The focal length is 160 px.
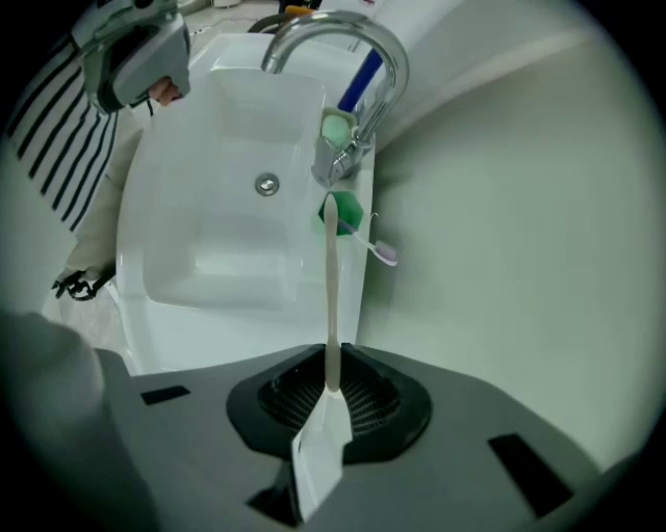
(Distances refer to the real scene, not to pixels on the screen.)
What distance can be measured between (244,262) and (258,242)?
0.205ft

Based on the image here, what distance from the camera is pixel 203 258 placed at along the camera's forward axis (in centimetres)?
33.3

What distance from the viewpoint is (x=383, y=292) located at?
0.404 metres

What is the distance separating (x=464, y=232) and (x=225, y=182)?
55.4cm

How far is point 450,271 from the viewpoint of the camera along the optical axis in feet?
0.813

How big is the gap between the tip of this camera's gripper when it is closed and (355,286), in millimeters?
189

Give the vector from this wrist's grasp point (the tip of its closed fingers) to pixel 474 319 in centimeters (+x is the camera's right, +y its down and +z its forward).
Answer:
(23.0, 3.1, 8.7)

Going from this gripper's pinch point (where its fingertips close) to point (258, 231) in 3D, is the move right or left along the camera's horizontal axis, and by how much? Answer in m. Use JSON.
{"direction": "left", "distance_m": 0.187}

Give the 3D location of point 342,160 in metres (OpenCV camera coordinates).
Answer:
(0.014, -0.165, 0.215)

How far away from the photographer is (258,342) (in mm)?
298

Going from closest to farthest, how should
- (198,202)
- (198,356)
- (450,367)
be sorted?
(450,367), (198,356), (198,202)

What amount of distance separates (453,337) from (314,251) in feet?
0.976

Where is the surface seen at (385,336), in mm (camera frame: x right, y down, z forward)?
(134, 180, 379)

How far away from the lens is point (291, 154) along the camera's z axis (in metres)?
0.380

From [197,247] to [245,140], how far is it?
32.3cm

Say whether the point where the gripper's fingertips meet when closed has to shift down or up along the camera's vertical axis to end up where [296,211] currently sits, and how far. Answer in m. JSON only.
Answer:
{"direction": "up", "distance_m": 0.186}

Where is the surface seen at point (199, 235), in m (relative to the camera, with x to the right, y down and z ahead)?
(-0.346, -0.082, 0.327)

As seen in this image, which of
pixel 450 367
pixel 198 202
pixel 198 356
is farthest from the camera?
pixel 198 202

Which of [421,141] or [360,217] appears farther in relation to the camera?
[421,141]

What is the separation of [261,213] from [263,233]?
0.053 m

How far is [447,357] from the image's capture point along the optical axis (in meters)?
0.220

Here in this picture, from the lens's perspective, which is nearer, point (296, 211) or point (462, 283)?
point (462, 283)

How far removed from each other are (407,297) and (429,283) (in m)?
0.065

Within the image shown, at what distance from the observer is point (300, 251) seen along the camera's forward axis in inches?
11.96

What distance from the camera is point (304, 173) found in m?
0.311

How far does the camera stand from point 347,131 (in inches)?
10.23

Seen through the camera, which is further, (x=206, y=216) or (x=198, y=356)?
(x=206, y=216)
